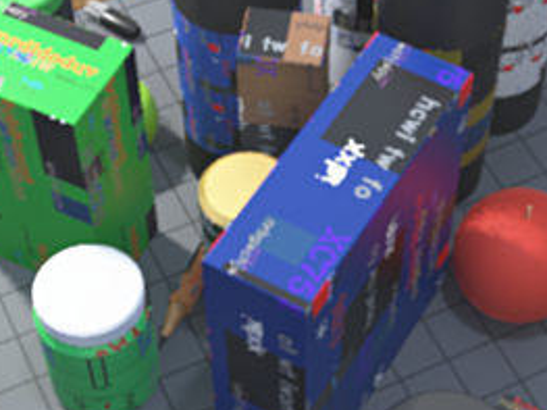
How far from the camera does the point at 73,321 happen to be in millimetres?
787

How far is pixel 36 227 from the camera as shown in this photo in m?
0.875

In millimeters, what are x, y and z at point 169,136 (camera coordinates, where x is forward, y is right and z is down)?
(984, -68, -45)

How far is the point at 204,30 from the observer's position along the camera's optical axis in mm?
835

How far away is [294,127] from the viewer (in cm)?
81.3

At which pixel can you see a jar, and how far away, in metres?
(96, 331), 0.784 metres

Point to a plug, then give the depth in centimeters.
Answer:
(113,19), 103.0 centimeters

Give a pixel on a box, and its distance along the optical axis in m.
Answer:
[333, 261], 0.688 m

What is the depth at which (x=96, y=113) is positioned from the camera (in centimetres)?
79.1

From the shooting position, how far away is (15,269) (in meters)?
0.922

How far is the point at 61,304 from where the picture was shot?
2.603ft

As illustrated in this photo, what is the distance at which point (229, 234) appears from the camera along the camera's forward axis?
69.8 cm
